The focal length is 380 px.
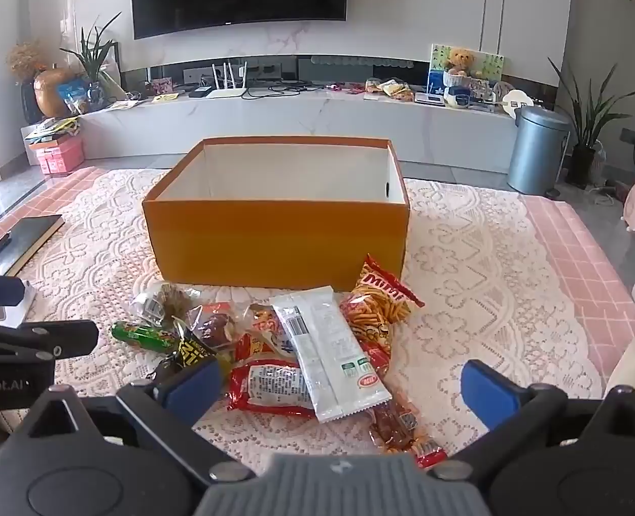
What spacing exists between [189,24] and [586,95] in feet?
7.17

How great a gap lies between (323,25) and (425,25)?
0.51 metres

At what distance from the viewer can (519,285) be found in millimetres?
437

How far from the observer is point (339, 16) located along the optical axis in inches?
61.24

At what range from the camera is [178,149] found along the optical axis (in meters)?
1.92

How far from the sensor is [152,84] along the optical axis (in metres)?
1.97

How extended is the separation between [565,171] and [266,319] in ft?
6.71

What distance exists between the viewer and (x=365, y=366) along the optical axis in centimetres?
30.8

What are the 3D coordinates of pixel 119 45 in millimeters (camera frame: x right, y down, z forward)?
(-1221, -1292, 1816)

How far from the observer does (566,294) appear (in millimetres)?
423

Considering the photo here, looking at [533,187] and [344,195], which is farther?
[533,187]

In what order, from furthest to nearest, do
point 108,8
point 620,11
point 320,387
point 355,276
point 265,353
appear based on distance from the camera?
point 108,8, point 620,11, point 355,276, point 265,353, point 320,387

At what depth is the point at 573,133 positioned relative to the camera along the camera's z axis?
1.62 meters

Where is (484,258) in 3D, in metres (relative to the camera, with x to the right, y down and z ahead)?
(0.228, -0.001, 0.485)

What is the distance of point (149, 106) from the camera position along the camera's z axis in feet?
5.85

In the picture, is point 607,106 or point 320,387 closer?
point 320,387

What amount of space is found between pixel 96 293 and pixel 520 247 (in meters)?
0.60

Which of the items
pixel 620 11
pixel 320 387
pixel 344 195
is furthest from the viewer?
pixel 620 11

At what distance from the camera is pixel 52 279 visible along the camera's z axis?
0.46 m

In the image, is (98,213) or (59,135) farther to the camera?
(59,135)

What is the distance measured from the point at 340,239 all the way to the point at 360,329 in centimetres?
9.5

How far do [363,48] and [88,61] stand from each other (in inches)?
63.34

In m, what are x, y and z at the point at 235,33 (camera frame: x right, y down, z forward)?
(-0.455, -1.195, 1.743)
